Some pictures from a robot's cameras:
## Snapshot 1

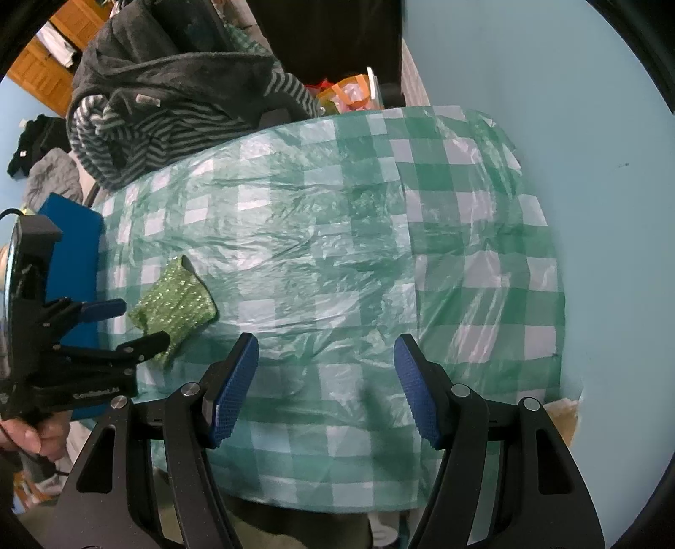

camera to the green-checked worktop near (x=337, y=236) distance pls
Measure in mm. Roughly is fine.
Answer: 216 millimetres.
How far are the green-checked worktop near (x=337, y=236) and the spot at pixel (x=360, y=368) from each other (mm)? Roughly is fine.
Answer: 109 millimetres.
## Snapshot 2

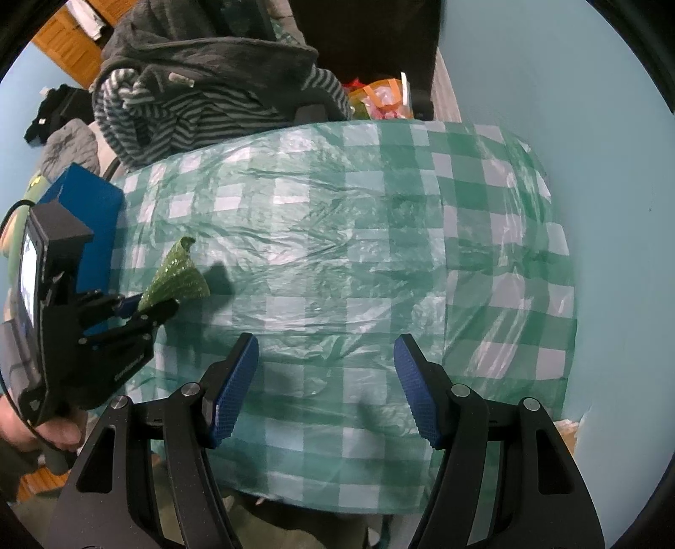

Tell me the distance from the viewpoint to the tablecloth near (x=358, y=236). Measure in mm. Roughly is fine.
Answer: 219 millimetres.
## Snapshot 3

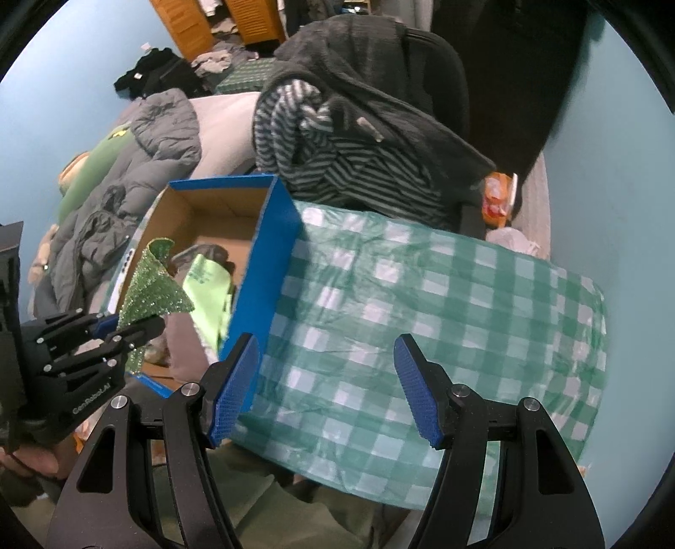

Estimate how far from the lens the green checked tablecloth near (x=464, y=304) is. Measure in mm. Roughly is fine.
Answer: 317 millimetres.
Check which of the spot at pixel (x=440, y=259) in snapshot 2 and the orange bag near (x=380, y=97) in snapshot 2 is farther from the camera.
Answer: The orange bag near (x=380, y=97) in snapshot 2.
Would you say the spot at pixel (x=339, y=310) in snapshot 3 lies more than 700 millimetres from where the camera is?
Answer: No.
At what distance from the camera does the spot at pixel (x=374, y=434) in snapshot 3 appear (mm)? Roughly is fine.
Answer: 281 millimetres.
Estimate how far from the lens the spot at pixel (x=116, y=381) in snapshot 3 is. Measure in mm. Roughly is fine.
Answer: 106 millimetres.
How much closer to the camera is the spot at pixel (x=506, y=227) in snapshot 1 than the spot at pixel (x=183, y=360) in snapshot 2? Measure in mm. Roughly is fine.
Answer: 46 millimetres.
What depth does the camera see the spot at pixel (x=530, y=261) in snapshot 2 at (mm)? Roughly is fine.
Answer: 180 millimetres.
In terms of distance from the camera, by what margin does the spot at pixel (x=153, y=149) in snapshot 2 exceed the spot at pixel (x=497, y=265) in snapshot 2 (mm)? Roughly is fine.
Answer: 254 millimetres.
